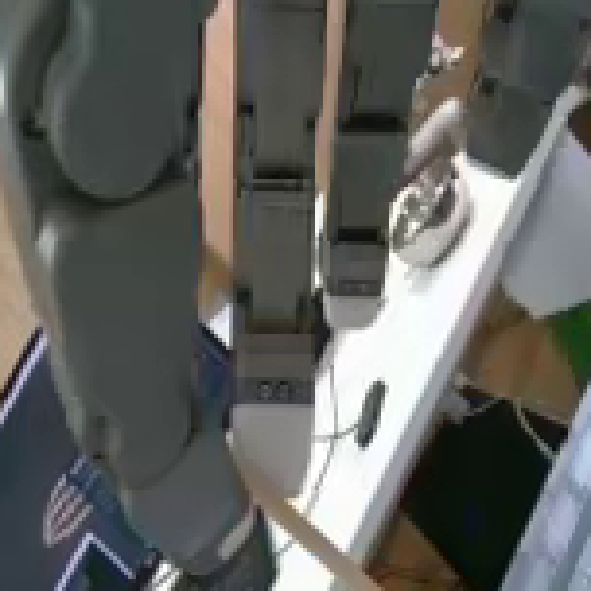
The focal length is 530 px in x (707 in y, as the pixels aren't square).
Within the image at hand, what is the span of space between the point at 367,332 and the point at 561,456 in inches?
21.14

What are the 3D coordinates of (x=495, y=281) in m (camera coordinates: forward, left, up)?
(0.597, -0.217, 0.011)

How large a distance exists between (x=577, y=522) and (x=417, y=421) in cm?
31.8

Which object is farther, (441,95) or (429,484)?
(441,95)

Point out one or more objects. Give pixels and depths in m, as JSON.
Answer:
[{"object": "perforated bench", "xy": [589, 519], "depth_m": 0.232}]

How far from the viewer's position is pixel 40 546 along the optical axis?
2.656 ft

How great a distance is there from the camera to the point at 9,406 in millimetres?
821

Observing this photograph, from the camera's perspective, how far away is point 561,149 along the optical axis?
64.2 cm

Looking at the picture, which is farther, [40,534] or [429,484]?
[429,484]

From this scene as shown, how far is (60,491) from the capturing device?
0.817m

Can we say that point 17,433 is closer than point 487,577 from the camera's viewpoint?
No

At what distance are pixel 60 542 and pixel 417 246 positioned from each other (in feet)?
2.094

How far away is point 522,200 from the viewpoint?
1.992 feet

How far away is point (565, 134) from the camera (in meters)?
0.642

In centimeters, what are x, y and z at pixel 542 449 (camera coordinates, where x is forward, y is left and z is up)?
(74.2, -33.3, -15.7)

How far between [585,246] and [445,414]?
0.415 m

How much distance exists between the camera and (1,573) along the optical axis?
0.803 m

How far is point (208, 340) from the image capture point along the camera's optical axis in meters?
0.852
